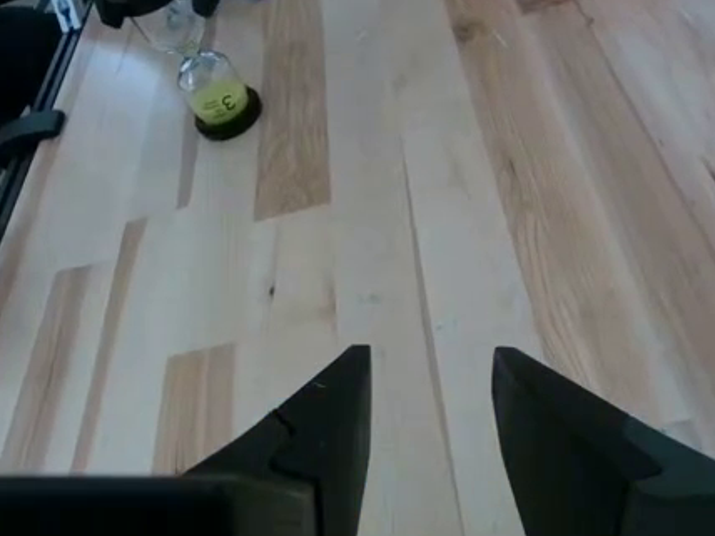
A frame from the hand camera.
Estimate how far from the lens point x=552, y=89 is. Its depth is about 297 mm.
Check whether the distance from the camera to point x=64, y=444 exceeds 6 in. yes
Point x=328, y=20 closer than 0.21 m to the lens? no
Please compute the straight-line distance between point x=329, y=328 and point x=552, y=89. My estimate is 179 mm.
